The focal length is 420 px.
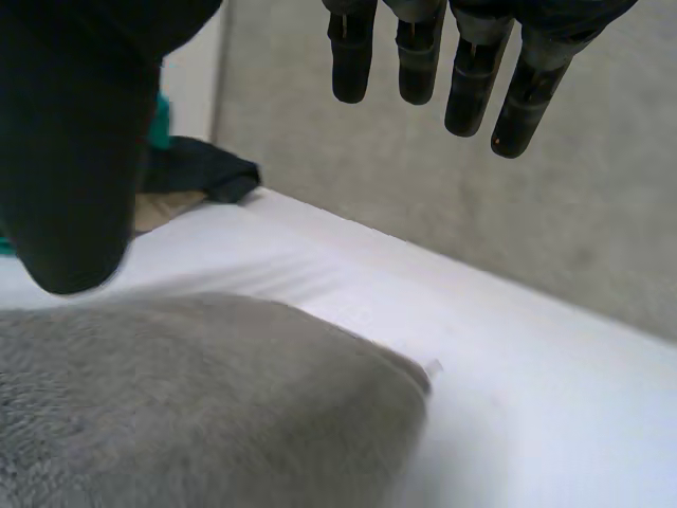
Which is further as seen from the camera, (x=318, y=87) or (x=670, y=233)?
(x=318, y=87)

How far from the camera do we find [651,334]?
0.555 m

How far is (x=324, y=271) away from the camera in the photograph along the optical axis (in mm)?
511

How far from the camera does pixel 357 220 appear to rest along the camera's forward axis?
78.5cm

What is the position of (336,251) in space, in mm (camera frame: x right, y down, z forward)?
(3, 1, 593)

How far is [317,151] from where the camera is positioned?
31.89 inches

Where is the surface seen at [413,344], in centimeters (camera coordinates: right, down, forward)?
(7.2, 8.7, 38.6)

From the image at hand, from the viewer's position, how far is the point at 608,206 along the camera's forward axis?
0.559m

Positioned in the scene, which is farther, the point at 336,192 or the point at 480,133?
the point at 336,192

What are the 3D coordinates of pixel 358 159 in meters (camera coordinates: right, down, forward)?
(0.042, -0.167, 0.764)

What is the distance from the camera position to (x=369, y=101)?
0.730 meters

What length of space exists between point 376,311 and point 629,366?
282 mm

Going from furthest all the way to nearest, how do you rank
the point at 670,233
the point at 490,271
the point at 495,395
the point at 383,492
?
the point at 490,271 > the point at 670,233 > the point at 495,395 > the point at 383,492

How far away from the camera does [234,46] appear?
88.6 centimetres

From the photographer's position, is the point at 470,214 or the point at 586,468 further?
the point at 470,214

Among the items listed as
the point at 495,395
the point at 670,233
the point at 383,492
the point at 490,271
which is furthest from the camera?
the point at 490,271

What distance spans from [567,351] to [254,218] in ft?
1.496

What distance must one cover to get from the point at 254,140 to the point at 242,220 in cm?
33.1

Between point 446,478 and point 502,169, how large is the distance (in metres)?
0.497

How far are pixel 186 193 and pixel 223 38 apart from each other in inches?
18.38

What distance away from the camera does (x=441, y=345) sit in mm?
395

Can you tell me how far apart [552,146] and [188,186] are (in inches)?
20.53

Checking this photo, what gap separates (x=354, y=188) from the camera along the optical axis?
0.777 m
